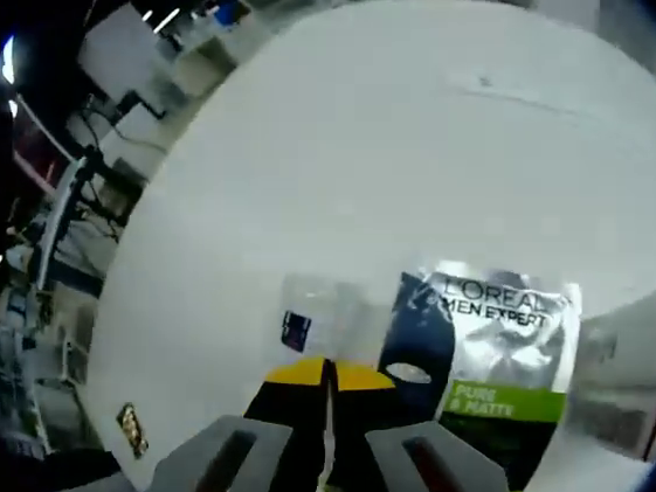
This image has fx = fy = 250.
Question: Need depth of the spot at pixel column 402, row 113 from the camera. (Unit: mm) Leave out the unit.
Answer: 194

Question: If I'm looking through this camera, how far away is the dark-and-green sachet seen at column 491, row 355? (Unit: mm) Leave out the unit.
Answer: 101

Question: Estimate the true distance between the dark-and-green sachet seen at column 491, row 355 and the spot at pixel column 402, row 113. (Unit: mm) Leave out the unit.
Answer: 201

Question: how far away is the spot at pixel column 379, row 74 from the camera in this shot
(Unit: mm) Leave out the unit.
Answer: 236

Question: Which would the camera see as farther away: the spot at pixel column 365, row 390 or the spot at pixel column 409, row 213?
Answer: spot at pixel column 409, row 213

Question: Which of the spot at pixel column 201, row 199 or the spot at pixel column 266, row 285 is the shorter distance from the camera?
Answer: spot at pixel column 266, row 285

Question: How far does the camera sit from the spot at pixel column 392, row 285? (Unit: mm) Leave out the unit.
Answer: 140

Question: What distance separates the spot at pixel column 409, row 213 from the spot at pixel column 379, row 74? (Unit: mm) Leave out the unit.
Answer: 198

